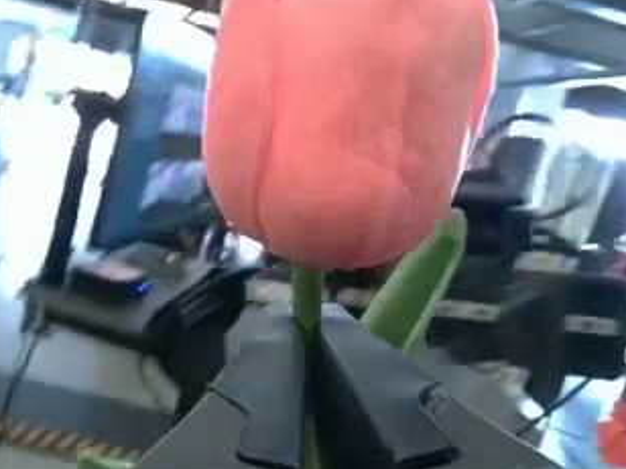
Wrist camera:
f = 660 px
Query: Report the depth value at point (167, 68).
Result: ~1.184 metres
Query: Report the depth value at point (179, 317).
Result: ~0.651 metres
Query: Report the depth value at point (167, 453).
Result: ~0.061 metres
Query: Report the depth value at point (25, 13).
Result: ~4.873 metres
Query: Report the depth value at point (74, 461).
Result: ~2.312 metres
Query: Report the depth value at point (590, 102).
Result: ~4.747 metres
